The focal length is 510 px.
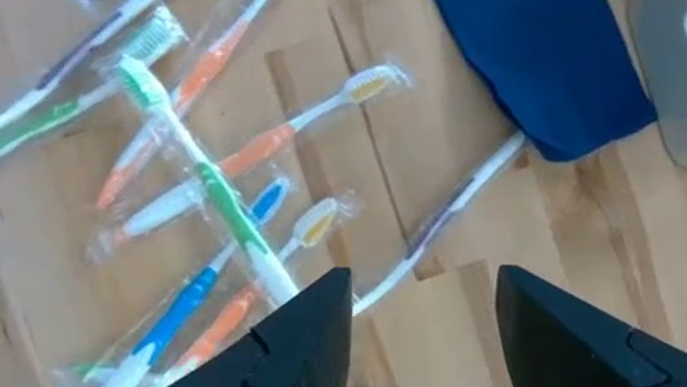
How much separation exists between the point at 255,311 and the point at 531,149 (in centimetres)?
18.8

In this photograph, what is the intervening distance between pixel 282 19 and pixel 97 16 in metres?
0.101

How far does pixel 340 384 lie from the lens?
93 millimetres

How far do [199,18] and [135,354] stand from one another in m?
0.190

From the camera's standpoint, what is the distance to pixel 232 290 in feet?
0.965

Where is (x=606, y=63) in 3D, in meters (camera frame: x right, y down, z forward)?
(0.159, -0.079, 0.297)

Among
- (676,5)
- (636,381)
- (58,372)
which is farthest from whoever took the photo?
(58,372)

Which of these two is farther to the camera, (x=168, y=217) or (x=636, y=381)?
(x=168, y=217)

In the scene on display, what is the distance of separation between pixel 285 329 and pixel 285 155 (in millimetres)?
226

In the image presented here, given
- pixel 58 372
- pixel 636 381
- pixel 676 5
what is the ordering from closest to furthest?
pixel 636 381 → pixel 676 5 → pixel 58 372

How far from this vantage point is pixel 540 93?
0.292m

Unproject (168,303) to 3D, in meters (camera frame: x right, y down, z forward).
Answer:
(-0.098, 0.062, 0.295)

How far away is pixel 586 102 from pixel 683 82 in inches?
2.02

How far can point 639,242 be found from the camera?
301 mm

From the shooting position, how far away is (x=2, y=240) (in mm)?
296

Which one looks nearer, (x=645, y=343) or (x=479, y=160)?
(x=645, y=343)

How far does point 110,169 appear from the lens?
0.296 meters

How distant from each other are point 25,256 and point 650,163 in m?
0.370

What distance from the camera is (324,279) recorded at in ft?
0.323

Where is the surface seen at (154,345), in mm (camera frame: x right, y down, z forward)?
(-103, 83, 285)

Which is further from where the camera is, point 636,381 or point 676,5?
point 676,5

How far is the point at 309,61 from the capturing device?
0.981 feet

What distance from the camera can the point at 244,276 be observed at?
0.961 ft
